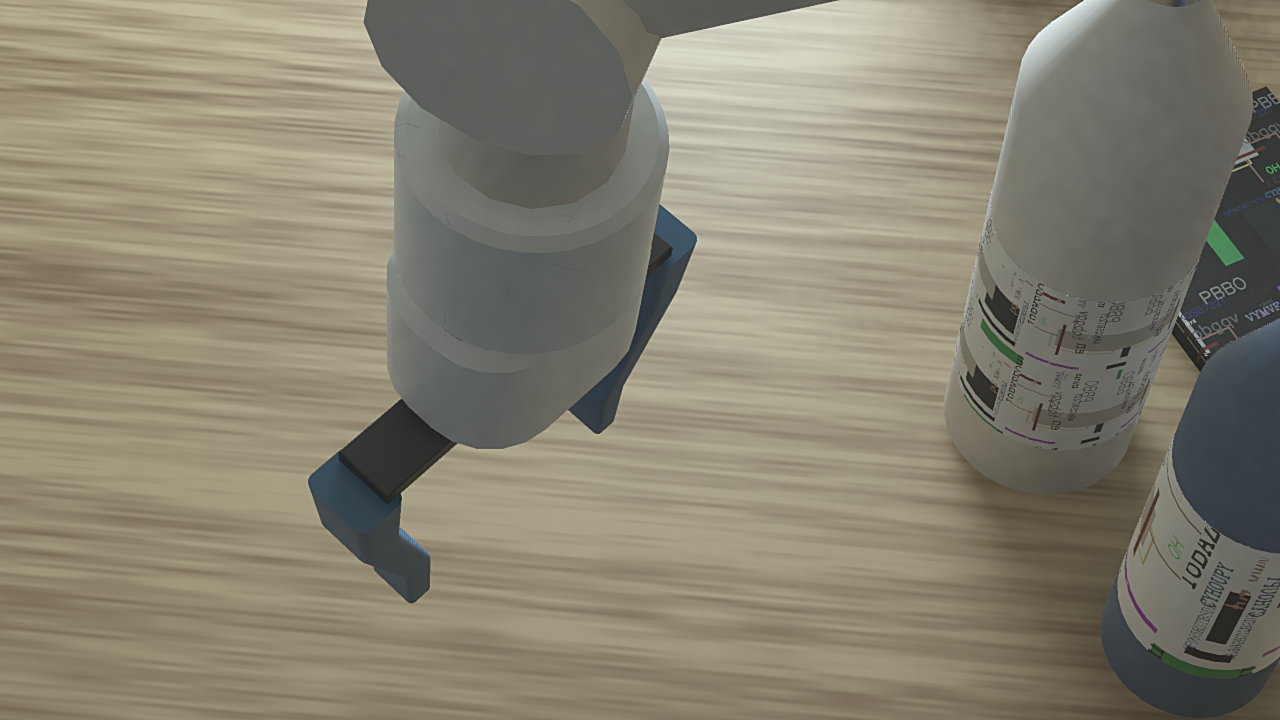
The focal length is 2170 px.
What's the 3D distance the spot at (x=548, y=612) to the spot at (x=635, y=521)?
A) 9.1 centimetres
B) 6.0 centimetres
B
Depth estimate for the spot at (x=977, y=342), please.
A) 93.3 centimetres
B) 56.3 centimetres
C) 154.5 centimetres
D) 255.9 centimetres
A
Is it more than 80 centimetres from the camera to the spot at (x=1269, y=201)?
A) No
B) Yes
B
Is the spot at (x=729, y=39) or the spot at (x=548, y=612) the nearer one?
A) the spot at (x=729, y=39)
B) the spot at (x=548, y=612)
B
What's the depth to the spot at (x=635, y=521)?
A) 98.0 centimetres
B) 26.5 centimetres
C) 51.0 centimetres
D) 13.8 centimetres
A
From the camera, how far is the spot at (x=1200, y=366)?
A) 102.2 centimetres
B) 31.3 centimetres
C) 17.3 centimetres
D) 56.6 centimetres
A
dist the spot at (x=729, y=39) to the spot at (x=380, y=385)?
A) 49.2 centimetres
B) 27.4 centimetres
B
